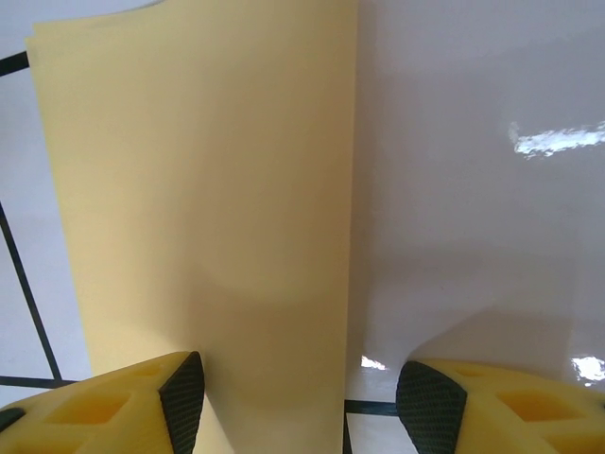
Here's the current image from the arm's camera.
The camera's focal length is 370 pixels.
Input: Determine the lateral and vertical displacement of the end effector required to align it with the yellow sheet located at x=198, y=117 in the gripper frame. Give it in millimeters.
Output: Move the gripper 23 mm left and 59 mm up.
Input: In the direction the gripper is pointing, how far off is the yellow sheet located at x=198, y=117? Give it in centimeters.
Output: 1.0 cm ahead.
